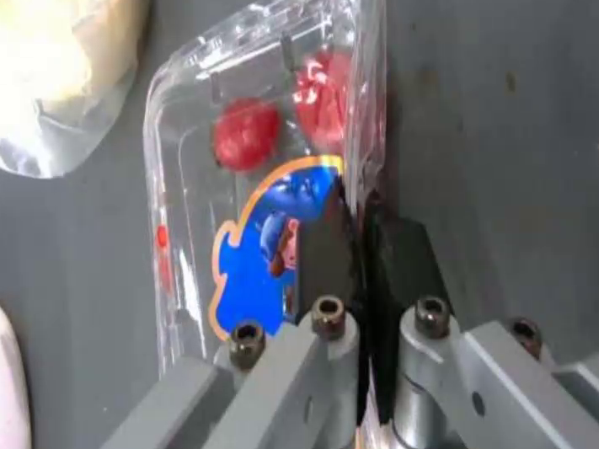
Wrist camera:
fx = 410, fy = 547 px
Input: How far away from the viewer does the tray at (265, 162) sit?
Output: ~6.3 inches.
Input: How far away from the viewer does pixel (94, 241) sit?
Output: ~9.9 inches.
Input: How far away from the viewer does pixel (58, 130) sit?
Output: ~8.5 inches.
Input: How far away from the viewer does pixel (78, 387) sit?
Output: ~9.8 inches.
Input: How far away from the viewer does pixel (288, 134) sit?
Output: ~6.0 inches.
